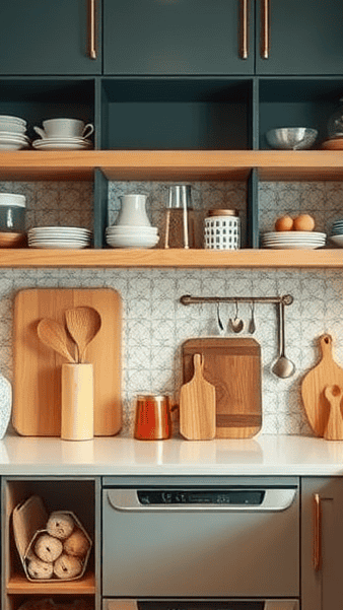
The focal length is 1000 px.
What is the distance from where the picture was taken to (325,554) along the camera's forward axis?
296cm

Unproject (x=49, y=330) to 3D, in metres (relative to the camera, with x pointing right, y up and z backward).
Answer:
(-0.43, -0.09, -3.54)

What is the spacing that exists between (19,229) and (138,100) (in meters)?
0.64

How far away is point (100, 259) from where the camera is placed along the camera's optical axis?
3268 millimetres

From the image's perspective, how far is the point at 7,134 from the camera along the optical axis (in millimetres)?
3337

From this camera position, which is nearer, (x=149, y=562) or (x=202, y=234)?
(x=149, y=562)

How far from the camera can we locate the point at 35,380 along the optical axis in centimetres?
354

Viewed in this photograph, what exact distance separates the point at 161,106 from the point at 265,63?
0.47m

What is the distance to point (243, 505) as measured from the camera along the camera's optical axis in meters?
2.96

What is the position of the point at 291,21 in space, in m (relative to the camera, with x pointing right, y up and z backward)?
(0.39, 0.92, -3.29)

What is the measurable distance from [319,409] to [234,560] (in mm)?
801

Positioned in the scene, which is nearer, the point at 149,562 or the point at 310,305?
the point at 149,562

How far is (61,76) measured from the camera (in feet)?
10.7

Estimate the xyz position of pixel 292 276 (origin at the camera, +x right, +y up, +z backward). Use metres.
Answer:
(0.44, 0.10, -3.63)

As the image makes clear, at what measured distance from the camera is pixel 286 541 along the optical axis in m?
2.96

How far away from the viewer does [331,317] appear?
3.62 m

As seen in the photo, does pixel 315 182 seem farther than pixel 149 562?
Yes

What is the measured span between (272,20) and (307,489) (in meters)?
1.51

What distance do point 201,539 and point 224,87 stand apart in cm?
149

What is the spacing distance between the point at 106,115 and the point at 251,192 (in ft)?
1.94

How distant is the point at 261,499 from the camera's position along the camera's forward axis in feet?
9.70
